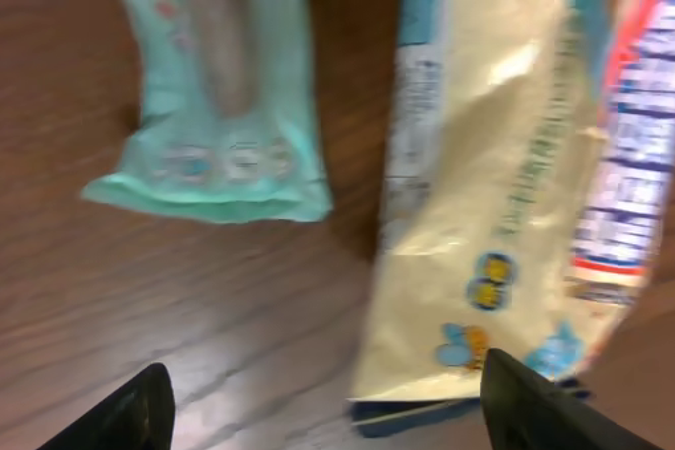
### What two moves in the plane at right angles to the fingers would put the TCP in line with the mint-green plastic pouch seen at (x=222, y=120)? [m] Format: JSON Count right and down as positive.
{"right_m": -0.029, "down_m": -0.049}

